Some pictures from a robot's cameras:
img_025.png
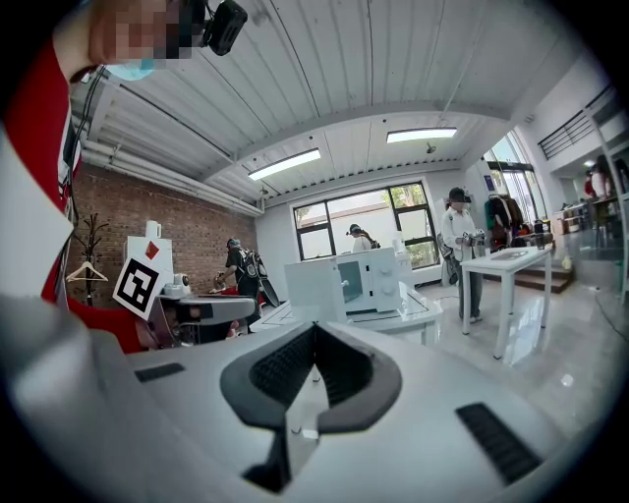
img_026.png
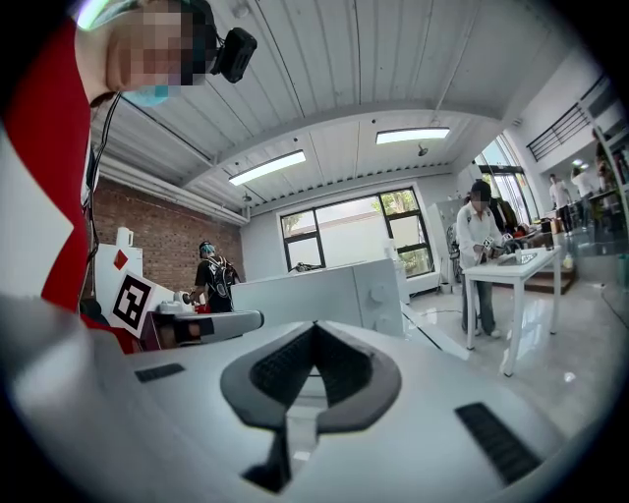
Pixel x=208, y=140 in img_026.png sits 1.48 meters from the camera.
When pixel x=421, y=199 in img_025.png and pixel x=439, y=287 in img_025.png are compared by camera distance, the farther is pixel x=421, y=199 in img_025.png.
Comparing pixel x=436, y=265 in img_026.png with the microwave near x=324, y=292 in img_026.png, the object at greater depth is pixel x=436, y=265 in img_026.png.
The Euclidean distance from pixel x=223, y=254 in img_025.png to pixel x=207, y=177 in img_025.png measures 1.54 meters.
